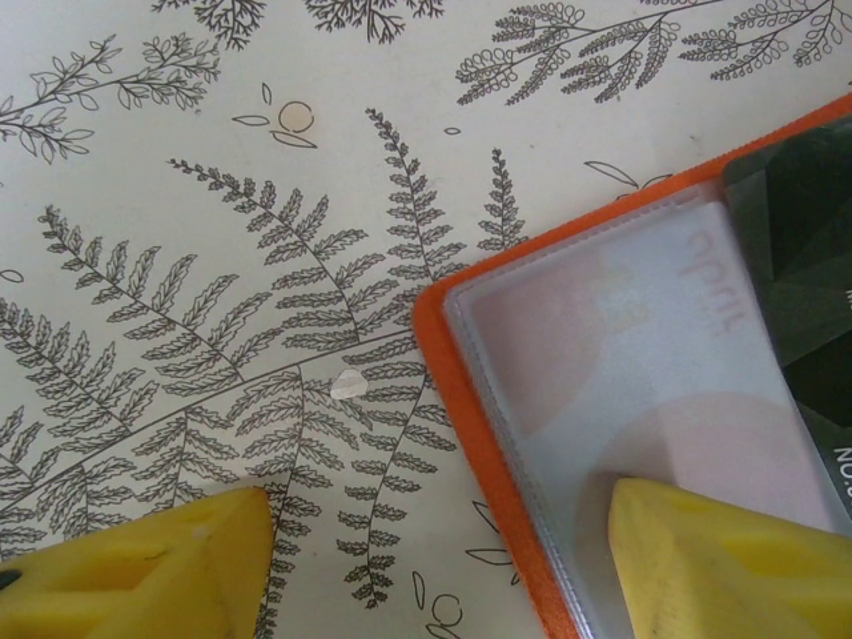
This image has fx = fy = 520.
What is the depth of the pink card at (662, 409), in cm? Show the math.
Physical span ≈ 5.5 cm
Opposite edges: (513, 472), (779, 360)
Apparent span = √((779 - 513)² + (472 - 360)²) = 289 px
Depth = focal length × physical span / apparent span = 520 × 5.5 / 289 = 9.9 cm
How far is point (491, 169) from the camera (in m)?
0.11
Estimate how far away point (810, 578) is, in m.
0.06
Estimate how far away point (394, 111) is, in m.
0.11
